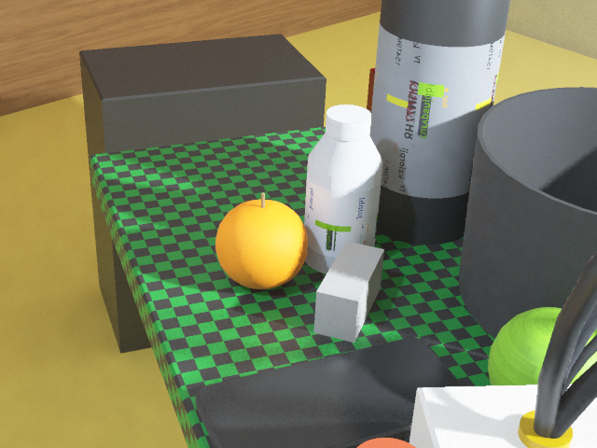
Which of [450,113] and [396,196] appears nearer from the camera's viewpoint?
[450,113]

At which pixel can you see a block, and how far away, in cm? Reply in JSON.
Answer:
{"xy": [348, 291], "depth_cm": 57.1}

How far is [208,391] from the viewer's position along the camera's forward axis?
0.522 meters

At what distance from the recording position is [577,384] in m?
0.380

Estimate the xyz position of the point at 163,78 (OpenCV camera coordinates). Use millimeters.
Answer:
(-257, -276, 1736)

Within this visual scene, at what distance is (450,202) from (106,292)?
1.462 metres

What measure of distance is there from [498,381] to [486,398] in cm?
7.9

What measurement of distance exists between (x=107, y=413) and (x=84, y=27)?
64.27 inches

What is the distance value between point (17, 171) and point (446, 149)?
85.92 inches

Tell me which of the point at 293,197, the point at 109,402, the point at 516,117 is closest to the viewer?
the point at 516,117

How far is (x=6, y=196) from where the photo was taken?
2.497 meters

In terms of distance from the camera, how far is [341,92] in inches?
126.74

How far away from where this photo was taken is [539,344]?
48.9 centimetres

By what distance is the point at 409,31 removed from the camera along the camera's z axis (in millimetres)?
608

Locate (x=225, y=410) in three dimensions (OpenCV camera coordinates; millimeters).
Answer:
(-41, 104, 510)

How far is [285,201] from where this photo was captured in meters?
0.732

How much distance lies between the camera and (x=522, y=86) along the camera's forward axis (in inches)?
131.64

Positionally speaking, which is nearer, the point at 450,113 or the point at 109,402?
the point at 450,113
